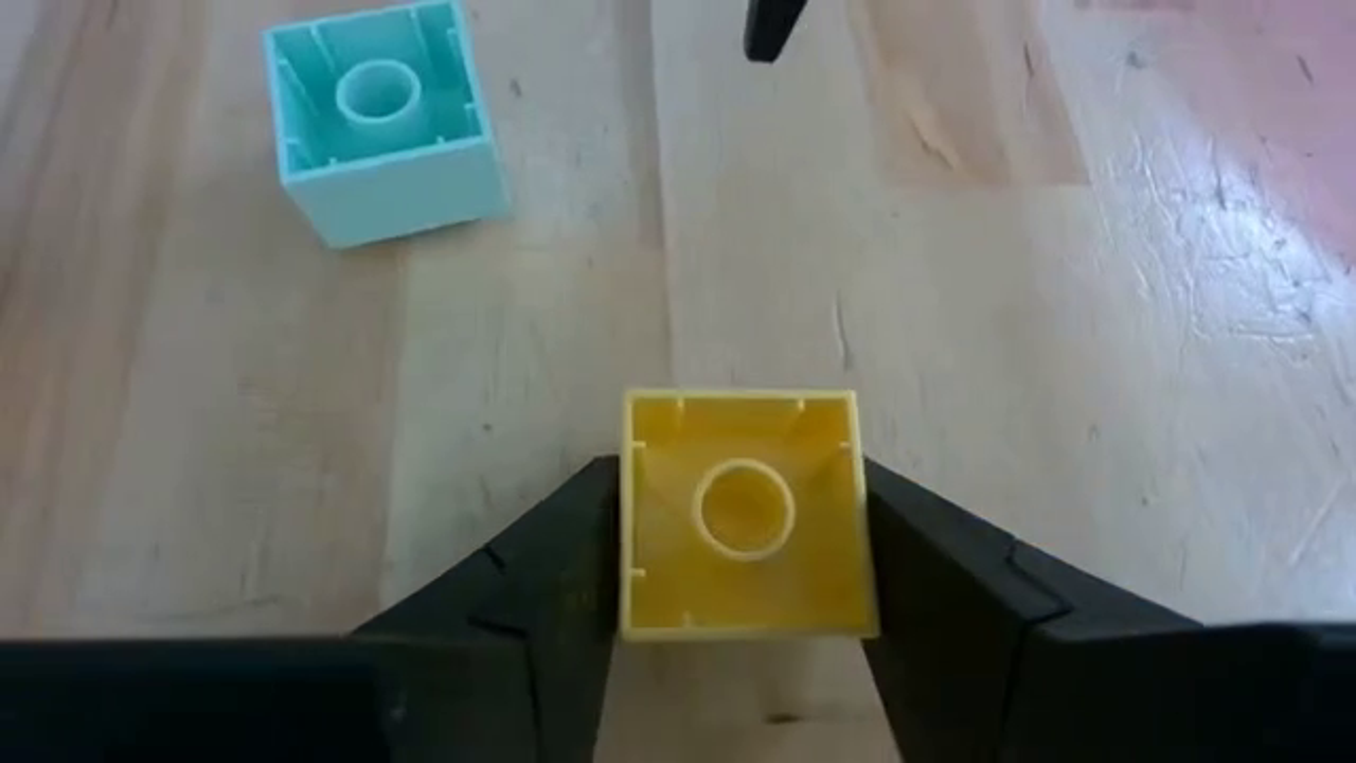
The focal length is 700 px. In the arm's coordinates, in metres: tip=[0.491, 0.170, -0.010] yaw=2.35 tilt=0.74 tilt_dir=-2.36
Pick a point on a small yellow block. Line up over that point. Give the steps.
Small yellow block: at (746, 509)
Spot straight below the gripper: (740, 498)
Error right in the image ≈ 0.000 m
Error up in the image ≈ -0.004 m
Image right, in the arm's axes = (cos(yaw), sin(yaw)) = (cos(2.35), sin(2.35)) = (-0.703, 0.711)
Image up, in the arm's axes = (-sin(yaw), cos(yaw)) = (-0.711, -0.703)
Move = error right * image right + error up * image up = 0.000 * (-0.703, 0.711) + (-0.004) * (-0.711, -0.703) = (0.003, 0.003) m
Goal = tip + move = (0.491, 0.170) + (0.003, 0.003) = (0.494, 0.173) m
Length of the move = sqrt(0.003^2 + 0.003^2) = 0.004 m
Lined up before moving (within 0.02 m)? 0.004 < 0.02, so yes
